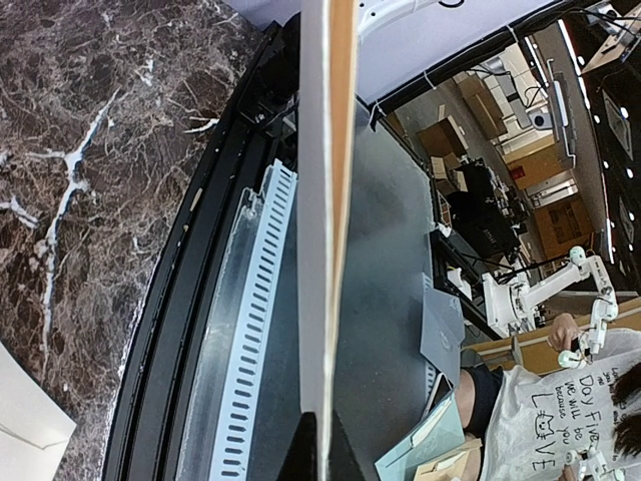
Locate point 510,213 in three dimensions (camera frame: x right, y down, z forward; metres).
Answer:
(2.165, -0.305, 3.326)

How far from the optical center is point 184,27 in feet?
1.27

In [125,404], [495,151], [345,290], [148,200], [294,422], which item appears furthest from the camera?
[495,151]

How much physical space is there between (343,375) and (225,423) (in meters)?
0.17

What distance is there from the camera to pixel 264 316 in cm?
33.8

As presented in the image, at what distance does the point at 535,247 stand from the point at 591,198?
124.0 centimetres

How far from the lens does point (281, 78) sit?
42.0cm

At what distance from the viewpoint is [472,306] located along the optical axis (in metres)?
0.73

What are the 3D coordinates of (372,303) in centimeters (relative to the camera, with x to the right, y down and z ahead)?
(8.5, 8.7, 47.8)

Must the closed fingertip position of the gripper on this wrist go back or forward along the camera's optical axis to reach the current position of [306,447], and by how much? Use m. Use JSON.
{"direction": "back", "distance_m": 0.021}

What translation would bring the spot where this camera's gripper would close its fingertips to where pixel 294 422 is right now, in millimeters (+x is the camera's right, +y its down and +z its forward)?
(-20, 129, 224)

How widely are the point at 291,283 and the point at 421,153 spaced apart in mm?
3405

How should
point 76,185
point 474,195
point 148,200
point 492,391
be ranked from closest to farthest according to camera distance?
point 76,185 → point 148,200 → point 492,391 → point 474,195

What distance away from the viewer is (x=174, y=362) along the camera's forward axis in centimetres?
25.6

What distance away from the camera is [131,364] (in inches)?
9.04

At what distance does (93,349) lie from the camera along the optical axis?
211mm

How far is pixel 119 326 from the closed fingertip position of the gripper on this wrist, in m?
0.21

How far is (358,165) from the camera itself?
585 millimetres

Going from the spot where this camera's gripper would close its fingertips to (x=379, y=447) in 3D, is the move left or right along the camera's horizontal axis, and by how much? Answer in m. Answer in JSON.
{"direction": "right", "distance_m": 0.085}

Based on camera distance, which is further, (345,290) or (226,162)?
(345,290)

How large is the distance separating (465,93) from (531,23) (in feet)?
13.08

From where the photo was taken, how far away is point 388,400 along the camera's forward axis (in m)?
0.43

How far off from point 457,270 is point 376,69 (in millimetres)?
470

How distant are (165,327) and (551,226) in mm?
4999

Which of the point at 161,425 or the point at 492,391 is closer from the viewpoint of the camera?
the point at 161,425

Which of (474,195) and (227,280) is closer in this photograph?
(227,280)

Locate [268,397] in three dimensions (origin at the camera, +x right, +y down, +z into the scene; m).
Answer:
(-0.041, 0.149, 0.306)
